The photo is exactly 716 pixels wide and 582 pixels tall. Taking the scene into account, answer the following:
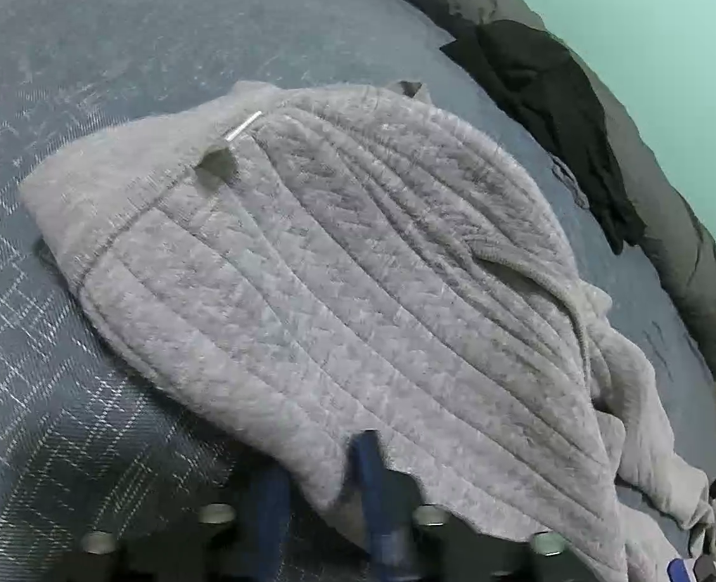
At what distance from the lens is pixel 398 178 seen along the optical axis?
0.144m

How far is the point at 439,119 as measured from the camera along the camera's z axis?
0.141 metres

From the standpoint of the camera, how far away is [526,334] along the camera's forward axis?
148mm

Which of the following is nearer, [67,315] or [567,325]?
[67,315]

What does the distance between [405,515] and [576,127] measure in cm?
75.7

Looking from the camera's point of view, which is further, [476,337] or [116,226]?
[476,337]

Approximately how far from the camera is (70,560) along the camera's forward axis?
1.87 inches

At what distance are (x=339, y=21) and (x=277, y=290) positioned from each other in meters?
0.414

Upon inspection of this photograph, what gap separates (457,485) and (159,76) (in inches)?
9.98

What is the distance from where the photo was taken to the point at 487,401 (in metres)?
0.145

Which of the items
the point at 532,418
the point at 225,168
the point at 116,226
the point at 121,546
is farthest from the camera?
the point at 532,418

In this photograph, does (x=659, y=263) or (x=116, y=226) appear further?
(x=659, y=263)

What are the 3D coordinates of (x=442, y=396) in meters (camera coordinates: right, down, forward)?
(0.032, 0.039, 0.142)

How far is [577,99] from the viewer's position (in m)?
0.619

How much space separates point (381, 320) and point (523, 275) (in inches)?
2.47

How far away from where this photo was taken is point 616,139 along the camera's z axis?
2.303 feet

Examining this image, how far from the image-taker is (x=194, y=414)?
0.386 ft

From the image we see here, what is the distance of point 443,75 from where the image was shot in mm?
482

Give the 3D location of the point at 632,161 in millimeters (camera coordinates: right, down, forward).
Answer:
(641, -316, 719)

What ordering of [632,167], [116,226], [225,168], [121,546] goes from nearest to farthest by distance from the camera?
1. [121,546]
2. [116,226]
3. [225,168]
4. [632,167]

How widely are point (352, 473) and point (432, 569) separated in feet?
0.171

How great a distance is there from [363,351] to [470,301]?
1.87 inches

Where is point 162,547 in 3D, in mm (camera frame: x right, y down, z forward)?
(-38, 50, 58)
